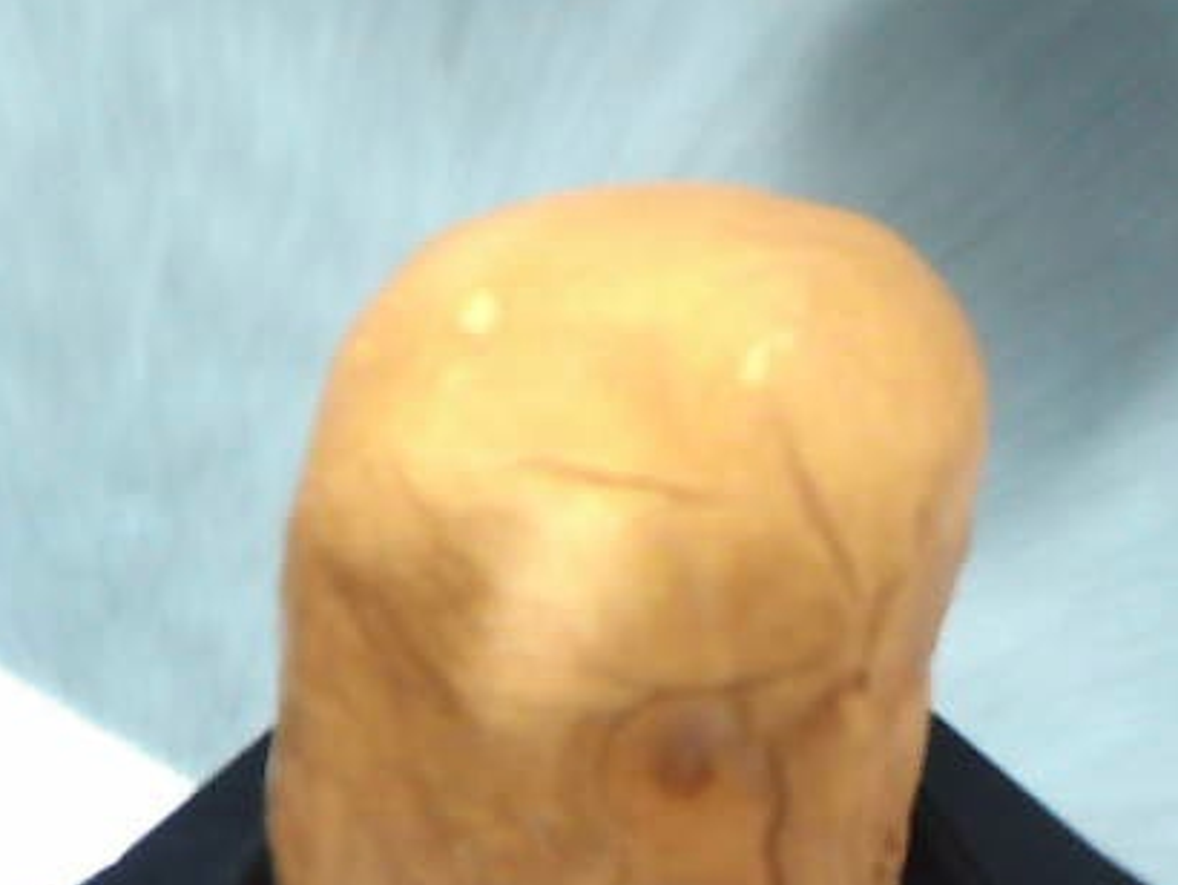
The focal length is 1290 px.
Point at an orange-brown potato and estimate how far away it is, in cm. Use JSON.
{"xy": [630, 533], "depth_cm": 6.9}
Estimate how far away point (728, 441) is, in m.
0.07
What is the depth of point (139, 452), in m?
0.23
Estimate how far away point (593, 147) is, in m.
0.20
